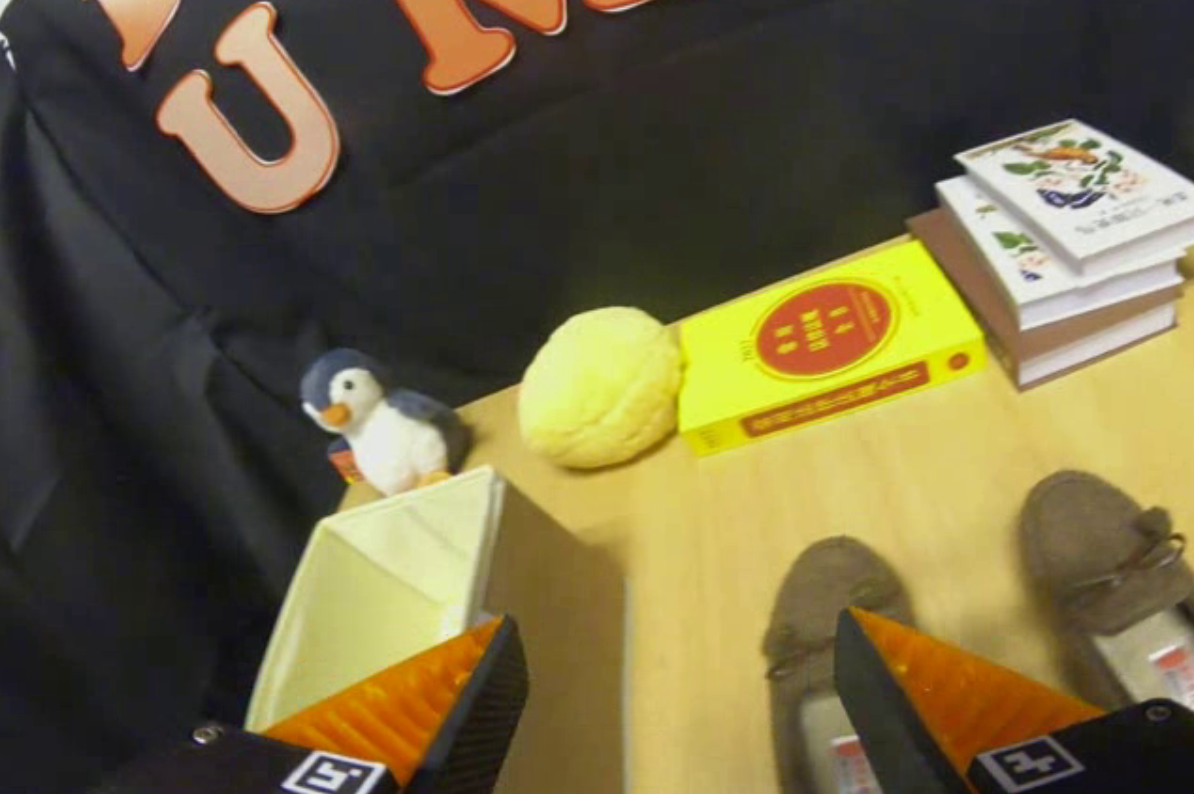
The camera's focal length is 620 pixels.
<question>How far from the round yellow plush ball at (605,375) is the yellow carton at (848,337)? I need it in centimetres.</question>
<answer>Approximately 20.3 centimetres.</answer>
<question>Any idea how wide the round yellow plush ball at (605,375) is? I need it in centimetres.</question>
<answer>The round yellow plush ball at (605,375): about 13.4 centimetres.</answer>
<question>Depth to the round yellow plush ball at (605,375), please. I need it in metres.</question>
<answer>0.502 metres from the camera.</answer>
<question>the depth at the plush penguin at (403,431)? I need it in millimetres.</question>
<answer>The plush penguin at (403,431) sits about 619 millimetres away.</answer>
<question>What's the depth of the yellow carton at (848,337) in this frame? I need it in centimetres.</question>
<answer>The yellow carton at (848,337) sits about 49.5 centimetres away.</answer>
